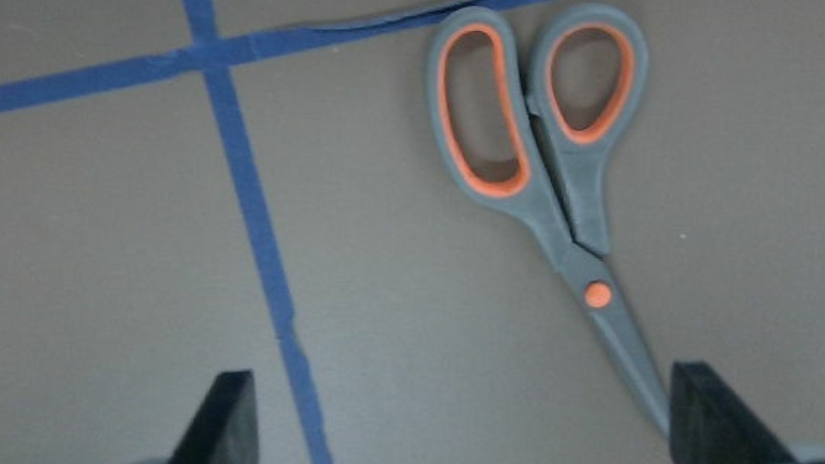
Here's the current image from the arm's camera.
Distance from the claw tips to the handle seen at (579, 150) is estimated at 11.4 cm.
